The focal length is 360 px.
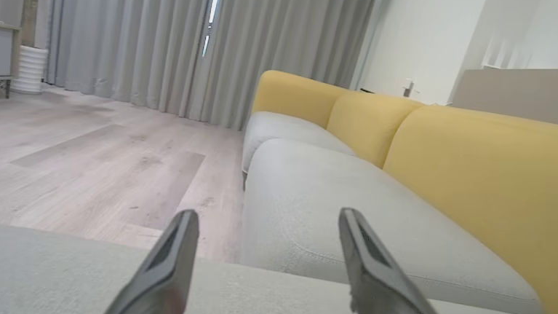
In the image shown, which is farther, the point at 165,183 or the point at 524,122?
the point at 165,183

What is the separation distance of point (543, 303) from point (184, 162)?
1.81 m

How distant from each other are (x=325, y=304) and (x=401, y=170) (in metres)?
1.24

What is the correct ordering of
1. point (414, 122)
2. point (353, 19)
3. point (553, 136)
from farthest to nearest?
point (353, 19), point (414, 122), point (553, 136)

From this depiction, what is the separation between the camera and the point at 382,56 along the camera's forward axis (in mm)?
3062

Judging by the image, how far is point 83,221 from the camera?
1.14m

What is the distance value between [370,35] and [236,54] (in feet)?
4.28

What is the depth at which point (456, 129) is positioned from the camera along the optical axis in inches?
49.62

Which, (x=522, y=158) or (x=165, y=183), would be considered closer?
(x=522, y=158)

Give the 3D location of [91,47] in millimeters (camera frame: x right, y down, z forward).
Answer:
(-1827, -1062, 3478)

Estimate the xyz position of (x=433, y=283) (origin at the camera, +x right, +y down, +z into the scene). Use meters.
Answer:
(0.277, 0.225, 0.624)

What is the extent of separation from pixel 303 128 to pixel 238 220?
0.90m

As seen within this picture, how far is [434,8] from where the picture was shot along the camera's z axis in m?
2.34

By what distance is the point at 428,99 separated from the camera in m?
2.13

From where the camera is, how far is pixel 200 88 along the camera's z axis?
12.019 feet

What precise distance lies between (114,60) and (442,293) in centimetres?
368.0

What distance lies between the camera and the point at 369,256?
0.08 m

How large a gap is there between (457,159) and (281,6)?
287.2 centimetres

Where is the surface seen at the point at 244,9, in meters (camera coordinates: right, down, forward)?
(-0.342, -1.413, 3.564)

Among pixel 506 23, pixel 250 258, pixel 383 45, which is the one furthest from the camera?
pixel 383 45

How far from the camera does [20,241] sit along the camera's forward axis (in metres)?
0.36

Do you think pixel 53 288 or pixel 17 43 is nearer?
pixel 53 288

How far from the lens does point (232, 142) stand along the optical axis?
3074mm
